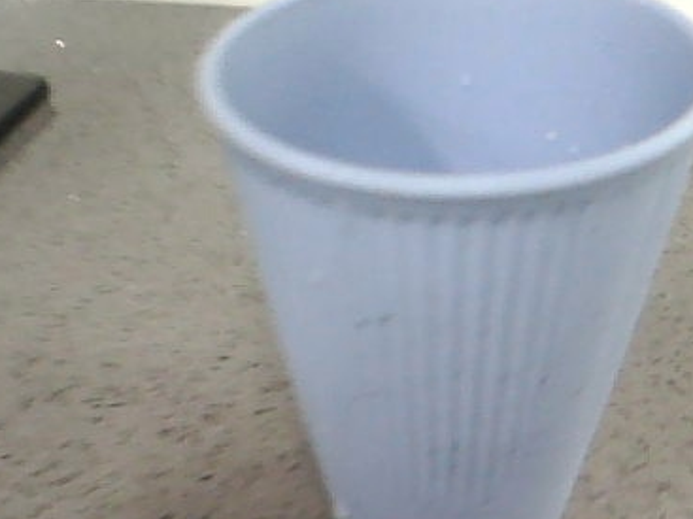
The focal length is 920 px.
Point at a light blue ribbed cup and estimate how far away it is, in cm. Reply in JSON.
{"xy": [461, 142], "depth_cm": 17.5}
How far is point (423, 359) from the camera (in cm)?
14.4
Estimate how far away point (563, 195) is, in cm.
12.0
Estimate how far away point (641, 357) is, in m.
0.25
